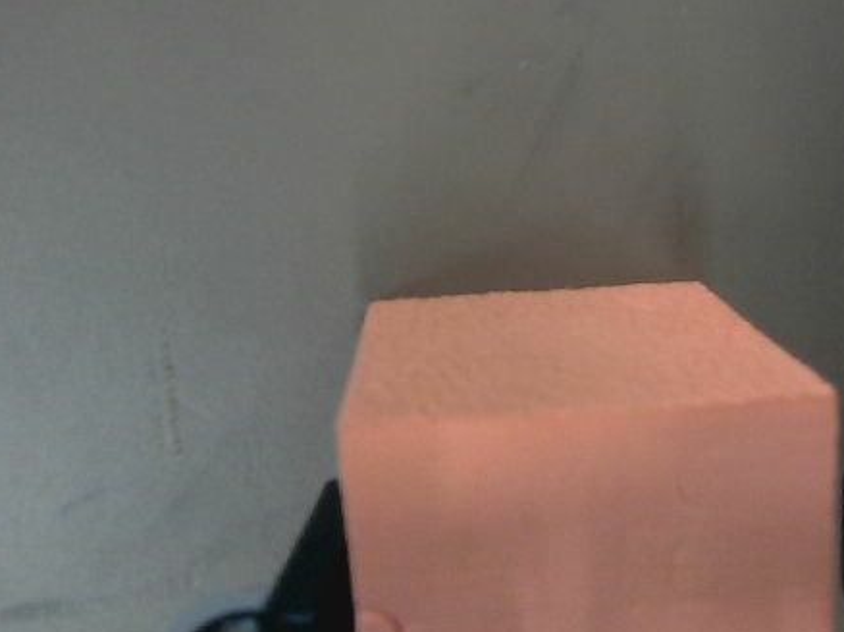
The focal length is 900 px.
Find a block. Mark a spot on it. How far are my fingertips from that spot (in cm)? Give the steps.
Where the fingertips would meet: at (604, 506), depth: about 16.0 cm
Block: at (600, 465), depth: about 10.3 cm
Ahead = object depth - fingertip depth = 10.3 - 16.0 = -5.7 cm
Right of the fingertips: about -0.5 cm
Down from the fingertips: about -2.5 cm
Total distance = sqrt(ahead^2 + right^2 + down^2) = sqrt((-5.7)^2 + (-0.5)^2 + (-2.5)^2) = 6.2 cm
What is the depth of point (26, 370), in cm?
15.3
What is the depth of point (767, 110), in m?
0.161
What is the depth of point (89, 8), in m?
0.147
